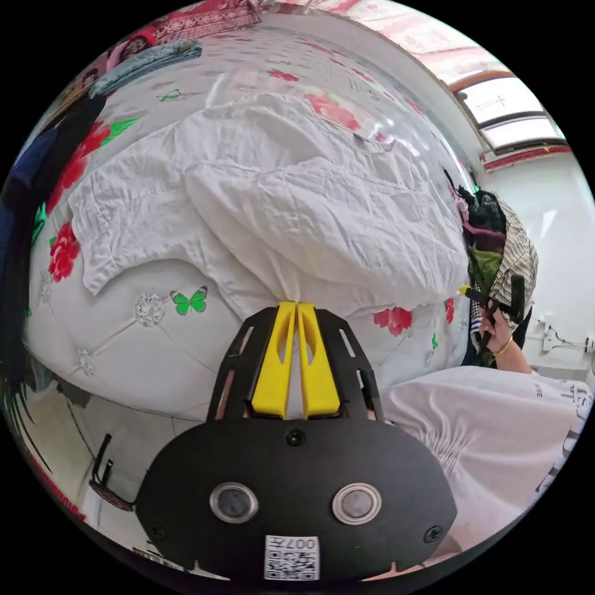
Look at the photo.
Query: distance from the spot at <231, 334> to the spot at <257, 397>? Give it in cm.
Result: 14.9 centimetres.
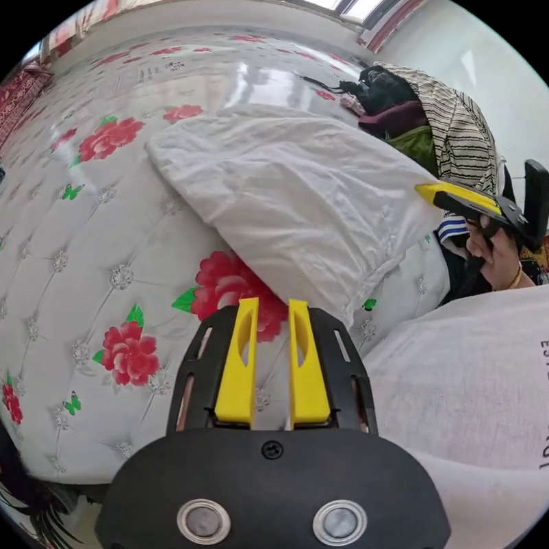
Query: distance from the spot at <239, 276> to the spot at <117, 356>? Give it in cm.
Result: 21.1 centimetres.
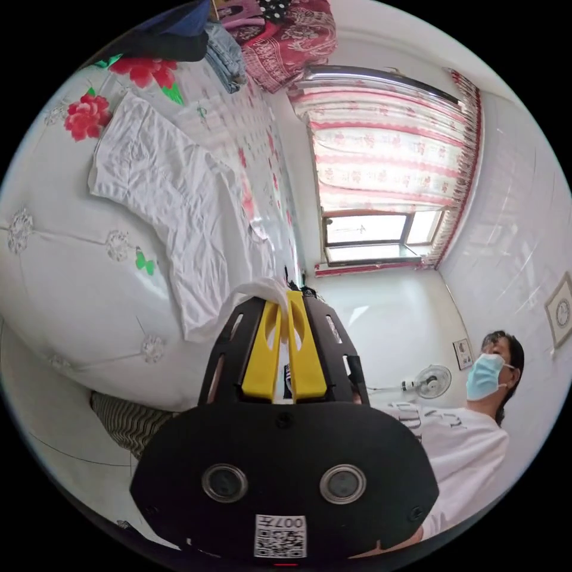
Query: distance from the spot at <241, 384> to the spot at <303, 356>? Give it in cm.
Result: 3.0 centimetres.
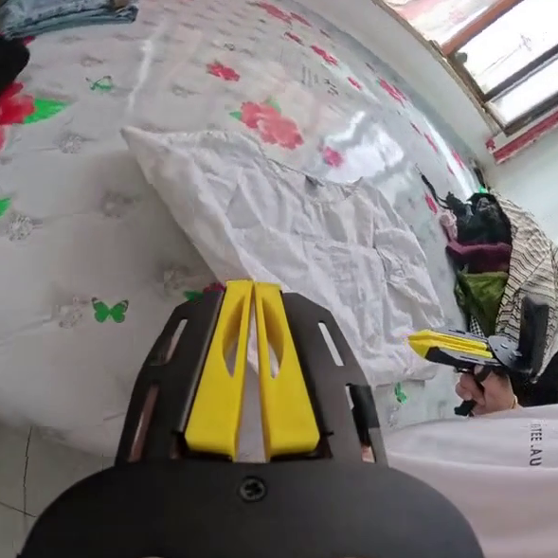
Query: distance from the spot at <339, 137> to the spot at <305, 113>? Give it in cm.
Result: 12.8 centimetres.
